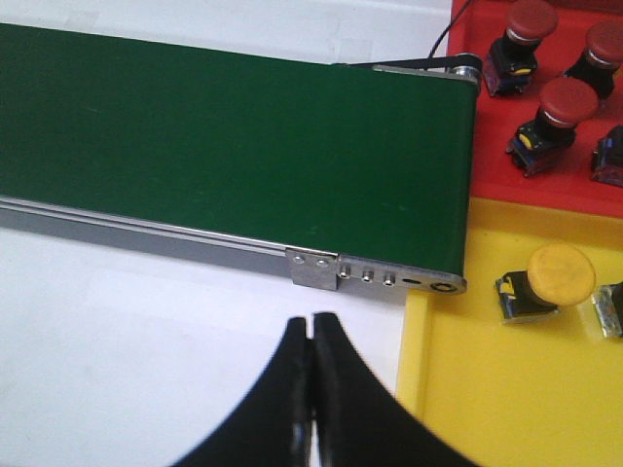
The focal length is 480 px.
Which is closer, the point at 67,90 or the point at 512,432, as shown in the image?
the point at 512,432

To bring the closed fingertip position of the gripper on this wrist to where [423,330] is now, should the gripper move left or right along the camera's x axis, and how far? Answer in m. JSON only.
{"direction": "right", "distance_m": 0.074}

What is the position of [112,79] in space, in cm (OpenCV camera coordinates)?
(-14.7, -10.8, 36.4)

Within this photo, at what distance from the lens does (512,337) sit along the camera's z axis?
1.123ft

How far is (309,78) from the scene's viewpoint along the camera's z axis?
35.7 cm

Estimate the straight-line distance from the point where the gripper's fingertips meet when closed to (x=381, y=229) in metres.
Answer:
0.197

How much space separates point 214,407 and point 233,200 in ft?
0.473

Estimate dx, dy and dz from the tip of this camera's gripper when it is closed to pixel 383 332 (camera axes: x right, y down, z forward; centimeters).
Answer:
(5.2, 4.9, 23.5)

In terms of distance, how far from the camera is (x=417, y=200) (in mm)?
313

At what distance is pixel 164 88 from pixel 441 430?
0.310 meters

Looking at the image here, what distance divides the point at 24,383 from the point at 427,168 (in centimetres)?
32.3

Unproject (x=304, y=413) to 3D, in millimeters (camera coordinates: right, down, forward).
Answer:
(-1, 30, 76)

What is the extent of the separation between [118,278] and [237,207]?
0.129 m

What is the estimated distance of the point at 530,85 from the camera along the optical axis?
1.405ft

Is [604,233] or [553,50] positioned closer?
[604,233]

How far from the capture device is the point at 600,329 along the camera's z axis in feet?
1.120

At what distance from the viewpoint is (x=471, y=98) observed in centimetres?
34.4

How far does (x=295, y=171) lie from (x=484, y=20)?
0.903 feet

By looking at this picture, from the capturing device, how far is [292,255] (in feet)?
1.017

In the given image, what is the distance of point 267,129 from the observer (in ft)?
1.117

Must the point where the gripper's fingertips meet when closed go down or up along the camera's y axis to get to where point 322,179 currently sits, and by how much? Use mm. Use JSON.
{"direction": "up", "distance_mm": 61}

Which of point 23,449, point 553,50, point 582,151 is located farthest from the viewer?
point 553,50

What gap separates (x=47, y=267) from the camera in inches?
15.06

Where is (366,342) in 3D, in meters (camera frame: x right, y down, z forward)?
(0.042, 0.088, 0.349)

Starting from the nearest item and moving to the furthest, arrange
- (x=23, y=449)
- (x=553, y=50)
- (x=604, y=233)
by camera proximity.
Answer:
(x=23, y=449)
(x=604, y=233)
(x=553, y=50)

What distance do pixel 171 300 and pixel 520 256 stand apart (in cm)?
26.7

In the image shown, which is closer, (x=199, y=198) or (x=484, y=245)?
(x=199, y=198)
